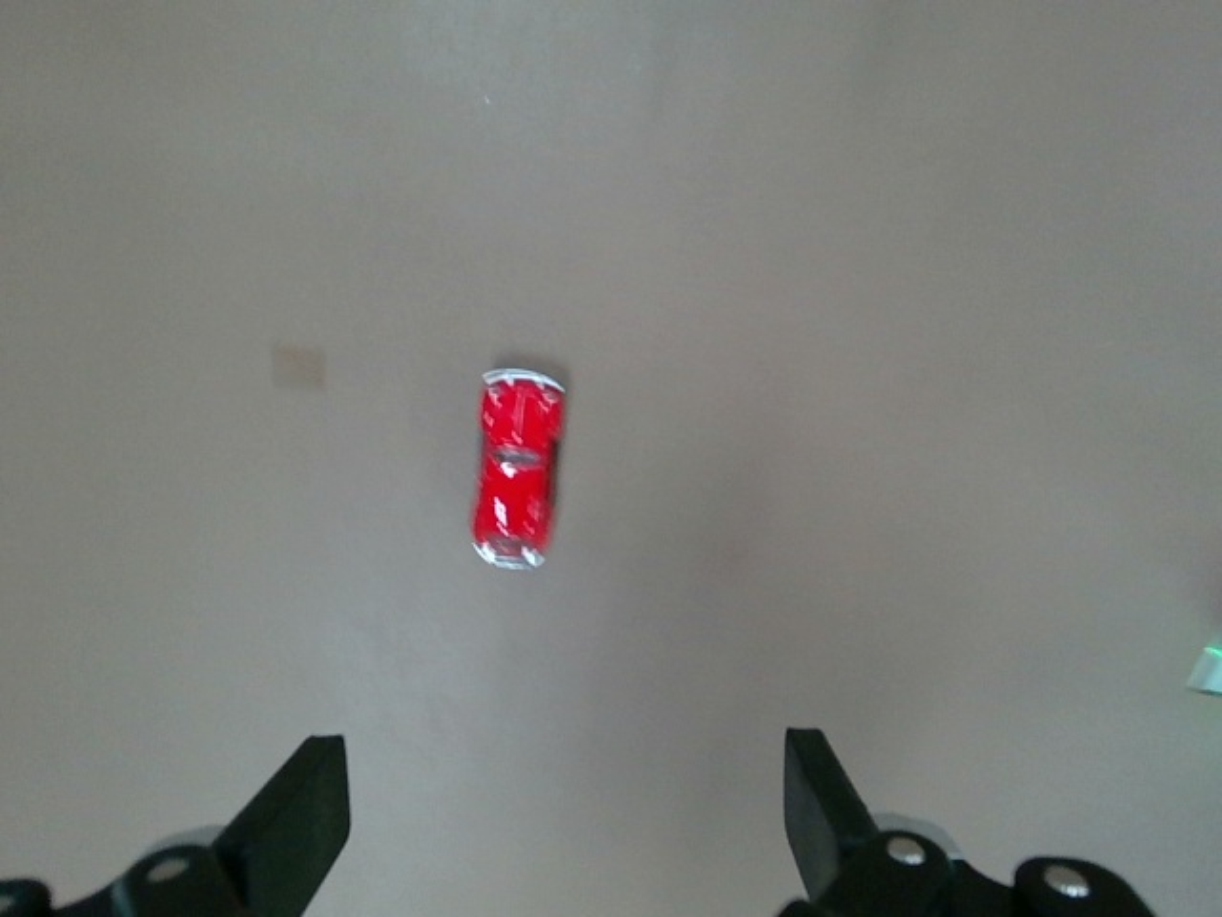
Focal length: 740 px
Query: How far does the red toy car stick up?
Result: 2.2 cm
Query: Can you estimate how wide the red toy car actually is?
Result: 4.2 cm
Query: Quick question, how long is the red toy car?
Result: 11.9 cm
